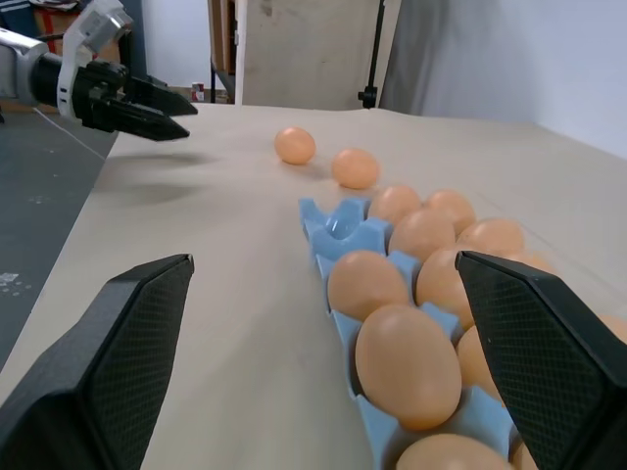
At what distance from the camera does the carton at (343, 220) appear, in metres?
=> 0.300 metres
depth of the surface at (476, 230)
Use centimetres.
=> 26.5 centimetres
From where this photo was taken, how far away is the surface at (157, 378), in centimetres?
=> 7.7 centimetres
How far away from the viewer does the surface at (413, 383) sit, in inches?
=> 5.9 inches
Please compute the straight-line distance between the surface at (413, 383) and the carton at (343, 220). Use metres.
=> 0.164 metres
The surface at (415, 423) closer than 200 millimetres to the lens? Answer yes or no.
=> yes
